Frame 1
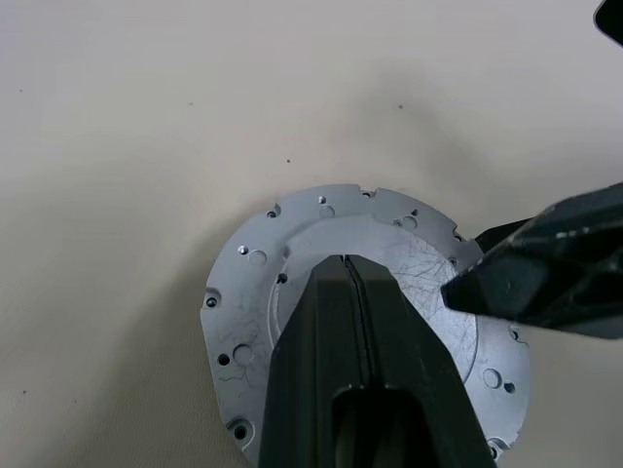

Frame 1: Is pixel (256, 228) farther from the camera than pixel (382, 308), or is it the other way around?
pixel (256, 228)
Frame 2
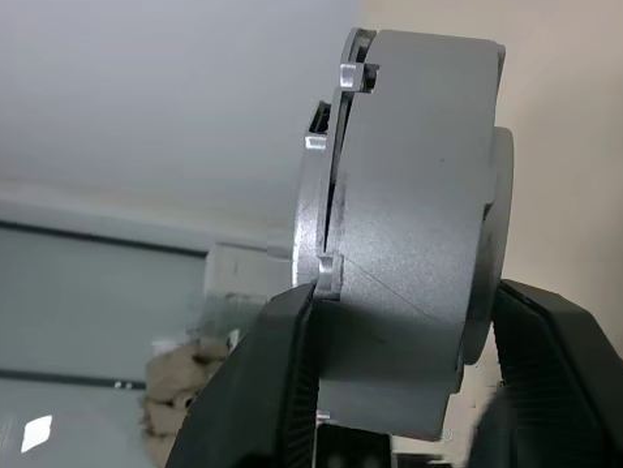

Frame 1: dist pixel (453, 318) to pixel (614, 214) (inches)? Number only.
1.9
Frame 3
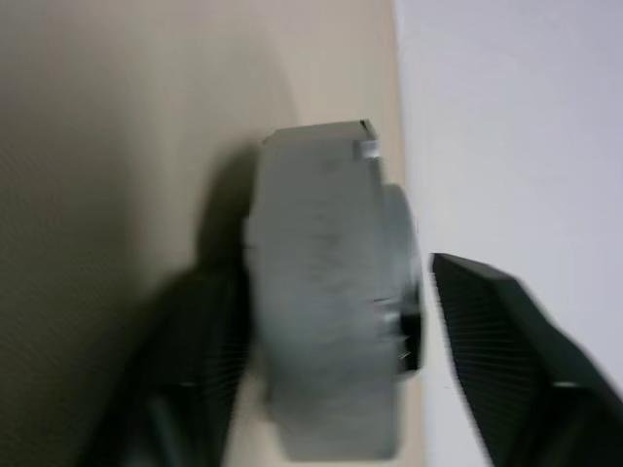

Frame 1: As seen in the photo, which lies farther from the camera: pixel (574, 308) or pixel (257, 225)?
pixel (257, 225)
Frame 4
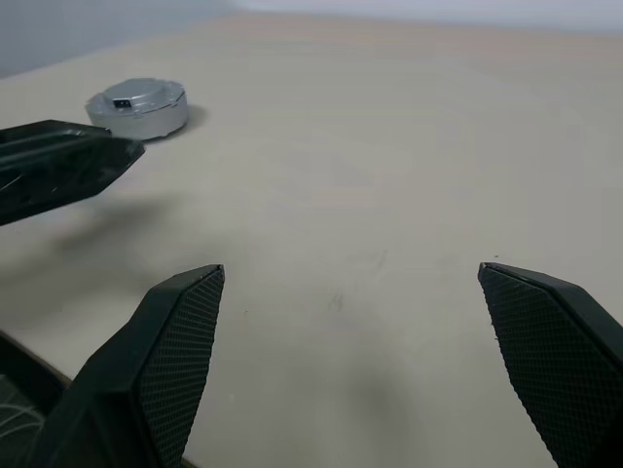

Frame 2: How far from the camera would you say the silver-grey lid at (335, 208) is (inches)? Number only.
3.5
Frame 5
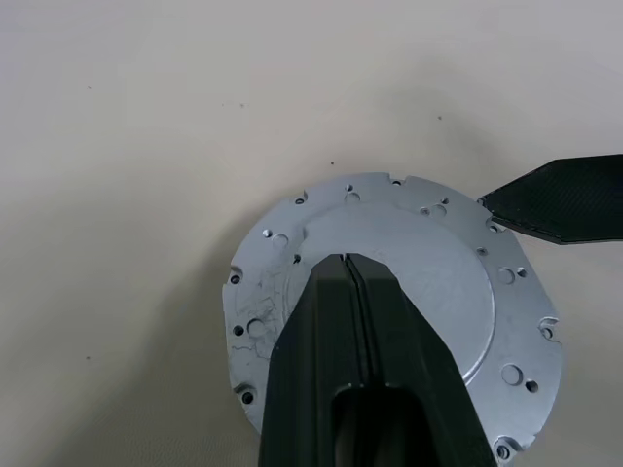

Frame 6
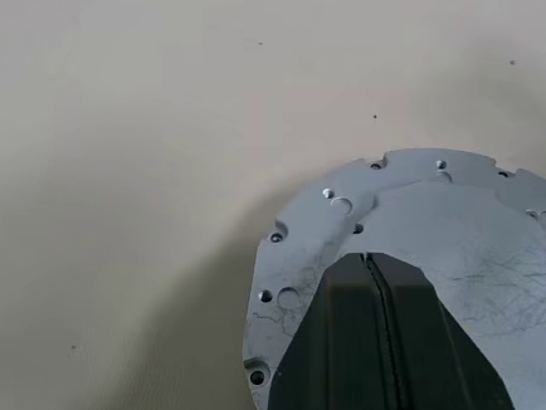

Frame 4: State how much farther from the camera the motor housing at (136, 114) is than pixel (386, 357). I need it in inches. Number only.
5.9
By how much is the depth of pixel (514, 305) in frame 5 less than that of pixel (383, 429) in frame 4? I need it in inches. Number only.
1.1
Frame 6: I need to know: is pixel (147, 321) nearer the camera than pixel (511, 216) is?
No.
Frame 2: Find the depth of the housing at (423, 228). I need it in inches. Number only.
3.3
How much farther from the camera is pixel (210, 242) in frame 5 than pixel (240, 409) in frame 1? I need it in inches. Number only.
2.3
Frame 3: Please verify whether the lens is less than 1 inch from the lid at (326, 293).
No.
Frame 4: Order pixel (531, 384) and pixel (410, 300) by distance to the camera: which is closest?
pixel (531, 384)
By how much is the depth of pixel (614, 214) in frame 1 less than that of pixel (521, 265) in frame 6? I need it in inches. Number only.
1.5
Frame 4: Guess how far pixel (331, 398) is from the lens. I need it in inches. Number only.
5.5
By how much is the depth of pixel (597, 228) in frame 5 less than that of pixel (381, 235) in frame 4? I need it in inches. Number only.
4.3
